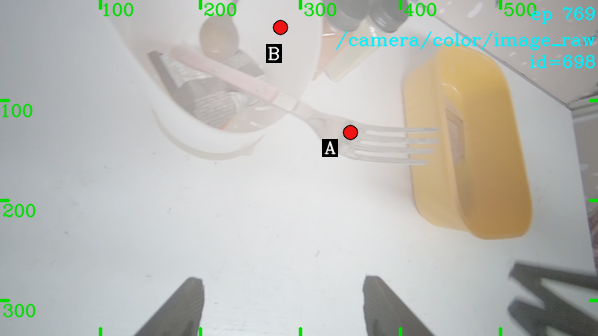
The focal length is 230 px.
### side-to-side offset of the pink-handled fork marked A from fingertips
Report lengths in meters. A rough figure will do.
right: 0.04 metres

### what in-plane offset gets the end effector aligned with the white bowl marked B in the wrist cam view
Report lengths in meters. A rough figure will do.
left: 0.00 metres; up: 0.09 metres

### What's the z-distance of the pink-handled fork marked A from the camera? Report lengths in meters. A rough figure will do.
about 0.14 metres

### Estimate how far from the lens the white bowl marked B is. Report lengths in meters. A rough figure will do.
about 0.18 metres

